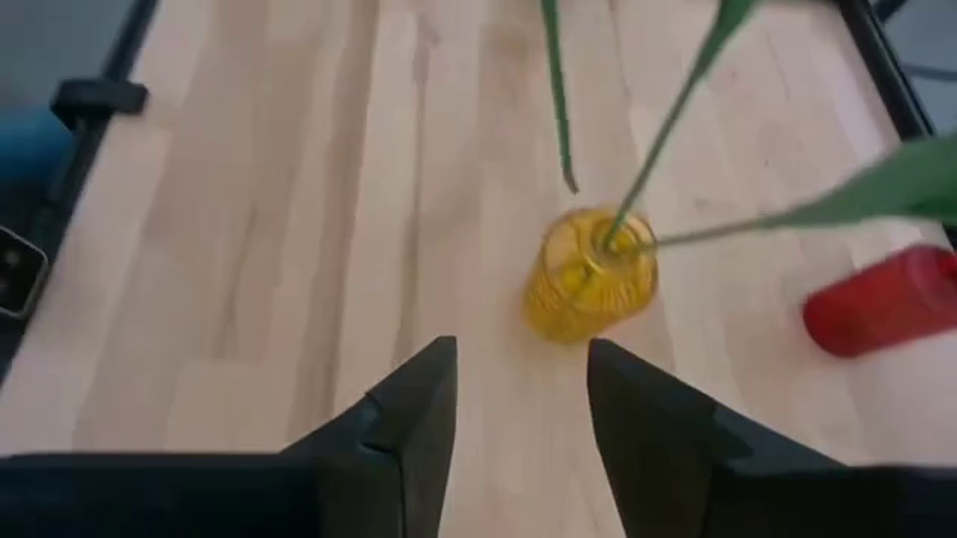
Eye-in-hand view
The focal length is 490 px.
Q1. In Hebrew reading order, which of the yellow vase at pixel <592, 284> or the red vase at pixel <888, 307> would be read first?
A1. The red vase

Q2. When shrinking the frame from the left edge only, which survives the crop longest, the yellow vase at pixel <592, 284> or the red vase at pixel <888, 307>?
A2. The red vase

